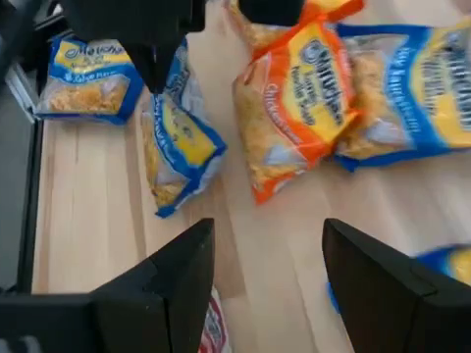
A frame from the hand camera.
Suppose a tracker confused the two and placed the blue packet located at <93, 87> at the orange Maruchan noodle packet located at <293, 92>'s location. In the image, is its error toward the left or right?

Right

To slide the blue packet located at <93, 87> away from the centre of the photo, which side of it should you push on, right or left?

Right

